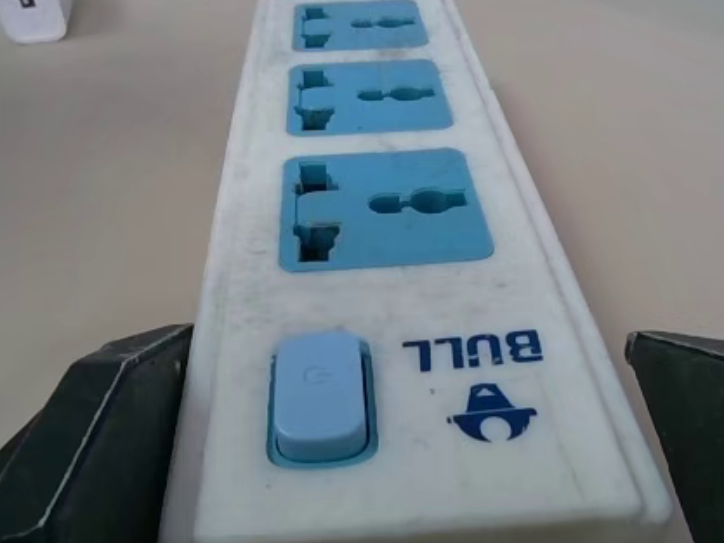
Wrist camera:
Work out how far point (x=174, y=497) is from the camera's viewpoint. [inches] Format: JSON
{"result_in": 2.9}
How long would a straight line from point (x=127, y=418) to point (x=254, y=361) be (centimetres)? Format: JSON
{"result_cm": 1.9}
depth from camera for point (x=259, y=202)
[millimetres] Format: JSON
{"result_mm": 117}
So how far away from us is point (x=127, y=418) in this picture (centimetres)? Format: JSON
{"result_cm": 7.3}
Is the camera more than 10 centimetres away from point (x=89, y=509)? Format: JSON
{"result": false}
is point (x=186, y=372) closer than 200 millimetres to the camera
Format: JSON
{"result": true}
